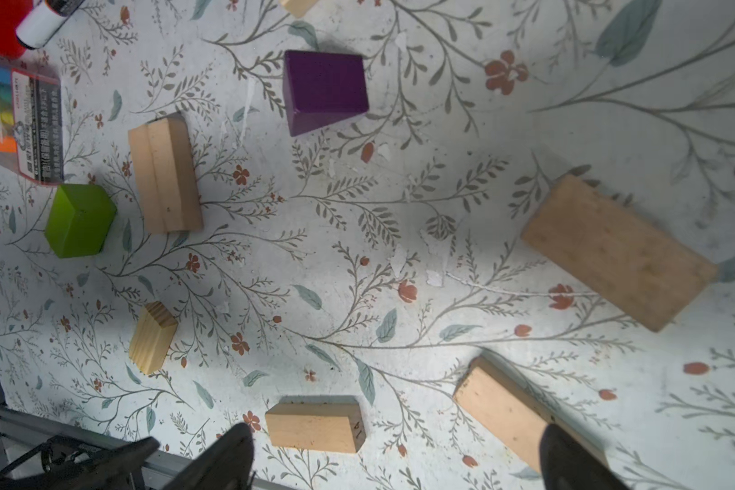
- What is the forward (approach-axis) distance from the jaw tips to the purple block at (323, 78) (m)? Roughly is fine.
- 0.13 m
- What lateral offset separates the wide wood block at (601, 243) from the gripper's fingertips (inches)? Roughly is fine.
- right by 3 in
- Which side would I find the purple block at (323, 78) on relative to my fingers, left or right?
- left
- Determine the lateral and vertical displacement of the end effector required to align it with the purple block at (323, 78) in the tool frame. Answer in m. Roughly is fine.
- left by 0.04 m, up by 0.10 m
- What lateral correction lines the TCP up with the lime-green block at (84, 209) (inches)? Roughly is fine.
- left by 10 in
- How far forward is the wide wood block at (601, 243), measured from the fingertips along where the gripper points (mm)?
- 46 mm
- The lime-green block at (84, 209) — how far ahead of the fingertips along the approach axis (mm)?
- 196 mm
